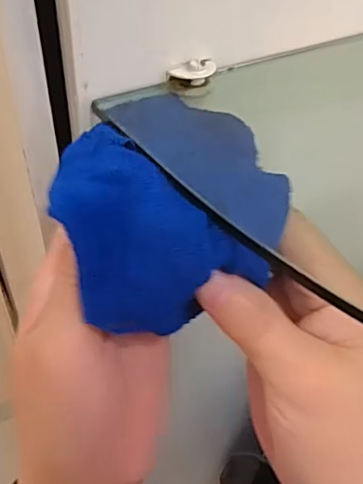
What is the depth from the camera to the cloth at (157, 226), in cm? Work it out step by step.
Opposite edges: (48, 211), (289, 211)
Real size parallel to the image plane: about 9.9 cm
Size in the image = 289 - 48 = 241 px
Focal length: about 510 px
Depth = focal length * real size / size in the image = 510 * 9.9 / 241 = 21.0 cm
